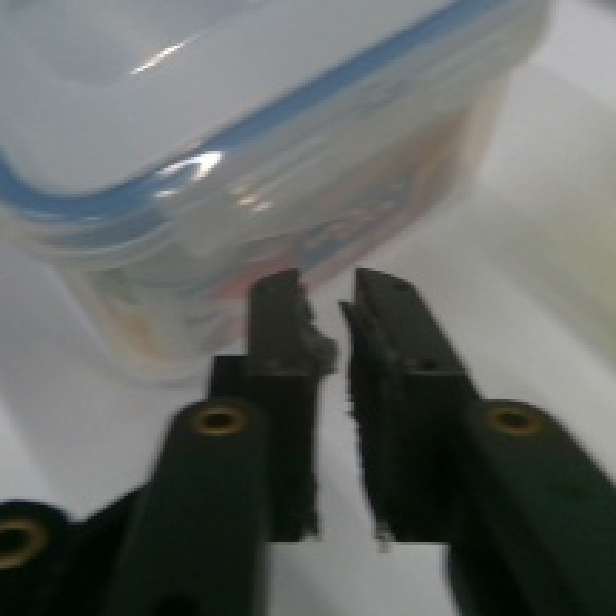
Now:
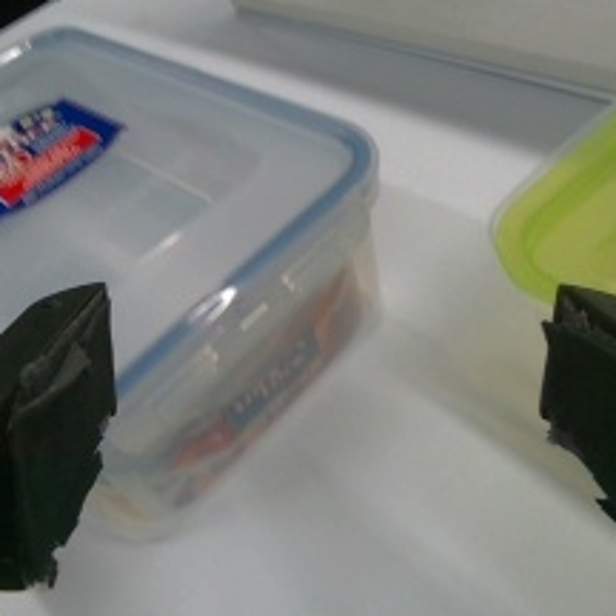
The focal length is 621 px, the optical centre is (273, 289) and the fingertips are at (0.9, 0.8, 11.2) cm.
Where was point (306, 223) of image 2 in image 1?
[478, 9]
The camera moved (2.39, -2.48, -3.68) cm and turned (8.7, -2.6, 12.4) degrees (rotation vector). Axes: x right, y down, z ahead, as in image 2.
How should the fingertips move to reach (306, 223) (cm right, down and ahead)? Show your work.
In image 1: (478, 9)
Lens distortion: small
With the camera's turn undone = (478, 9) rotated by (-8.7, 2.6, -12.4) degrees = (444, 75)
Disparity in y = 75 - 223 = -148 px
Pixels from centre = 75 - 289 = -214 px
Depth = (focal length * move down - pixels from centre * move ahead) / disparity = (621 * (-2.48) - (-214) * (-3.68)) / (-148) = (-1540.08 - 787.52) / (-148) = -2327.6 / (-148) = 15.7 cm
Right of the camera = (x - centre x) * depth / focal length = (306 - 273) * 15.7 / 621 = 0.8 cm
Down from the camera = (y - centre y) * depth / focal length = (223 - 289) * 15.7 / 621 = -1.7 cm
Offset = (right, down, depth) - fingertips = (0.8, -1.7, 15.7) - (0.9, 0.8, 11.2) = (-0.1, -2.5, 4.5) cm
Between the fingers? no
